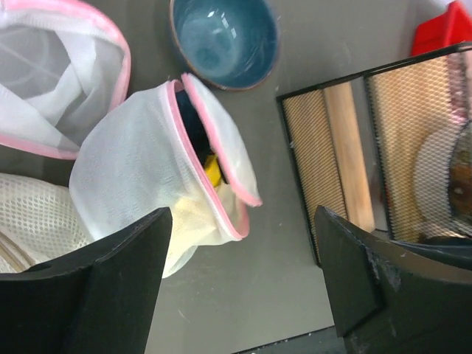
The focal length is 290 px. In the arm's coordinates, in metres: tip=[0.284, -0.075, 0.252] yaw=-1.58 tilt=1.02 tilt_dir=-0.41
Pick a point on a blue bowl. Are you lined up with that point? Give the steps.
Blue bowl: pixel (225, 38)
Going straight down, the gripper lands at: (178, 204)
Offset right in the picture ≈ 0.101 m
Offset up in the picture ≈ 0.214 m
Picture right, in the arm's axes = (cos(yaw), sin(yaw)) = (cos(-1.58), sin(-1.58)) = (-0.009, -1.000)
Picture up, in the arm's axes = (-sin(yaw), cos(yaw)) = (1.000, -0.009)
Move = offset right × picture right + offset up × picture up = 0.101 × (-0.009, -1.000) + 0.214 × (1.000, -0.009) = (0.213, -0.103) m
Target = tip + move = (0.284, -0.075) + (0.213, -0.103) = (0.497, -0.178) m
Length of the move = √(0.213² + (-0.103)²) = 0.237 m
Lined up (within 0.02 m)? 0.237 ≥ 0.02, so no
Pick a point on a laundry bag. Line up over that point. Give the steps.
Laundry bag: pixel (138, 166)
Going straight down, the gripper lands at: (178, 204)
Offset right in the picture ≈ -0.027 m
Offset up in the picture ≈ 0.032 m
Picture right, in the arm's axes = (cos(yaw), sin(yaw)) = (cos(-1.58), sin(-1.58)) = (-0.009, -1.000)
Picture up, in the arm's axes = (-sin(yaw), cos(yaw)) = (1.000, -0.009)
Move = offset right × picture right + offset up × picture up = -0.027 × (-0.009, -1.000) + 0.032 × (1.000, -0.009) = (0.032, 0.027) m
Target = tip + move = (0.284, -0.075) + (0.032, 0.027) = (0.316, -0.048) m
Length of the move = √(0.032² + 0.027²) = 0.042 m
Already lined up (within 0.02 m)? 0.042 ≥ 0.02, so no
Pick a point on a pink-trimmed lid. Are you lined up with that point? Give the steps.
Pink-trimmed lid: pixel (226, 143)
Going straight down, the gripper lands at: (178, 204)
Offset right in the picture ≈ 0.038 m
Offset up in the picture ≈ 0.051 m
Picture right, in the arm's axes = (cos(yaw), sin(yaw)) = (cos(-1.58), sin(-1.58)) = (-0.009, -1.000)
Picture up, in the arm's axes = (-sin(yaw), cos(yaw)) = (1.000, -0.009)
Move = offset right × picture right + offset up × picture up = 0.038 × (-0.009, -1.000) + 0.051 × (1.000, -0.009) = (0.051, -0.038) m
Target = tip + move = (0.284, -0.075) + (0.051, -0.038) = (0.335, -0.113) m
Length of the move = √(0.051² + (-0.038)²) = 0.064 m
Lined up (within 0.02 m)? 0.064 ≥ 0.02, so no
